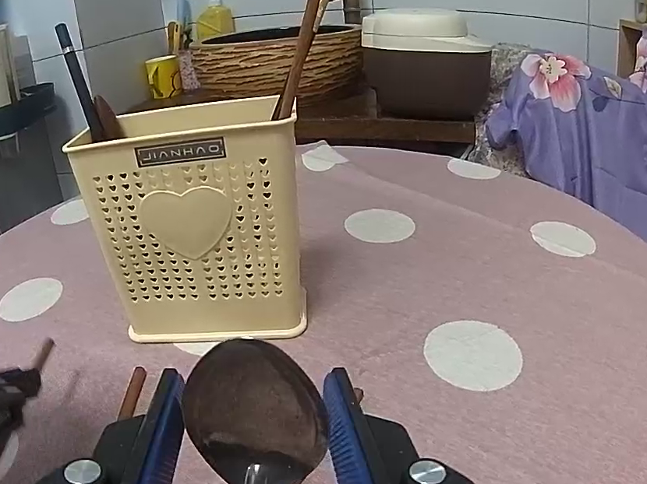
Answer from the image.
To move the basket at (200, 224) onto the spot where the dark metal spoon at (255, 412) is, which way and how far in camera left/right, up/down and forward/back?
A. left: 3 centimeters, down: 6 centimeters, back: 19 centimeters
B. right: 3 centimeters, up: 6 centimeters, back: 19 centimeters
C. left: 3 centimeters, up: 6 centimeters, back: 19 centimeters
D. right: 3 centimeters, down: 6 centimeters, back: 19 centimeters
D

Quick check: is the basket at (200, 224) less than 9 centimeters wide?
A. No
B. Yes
A

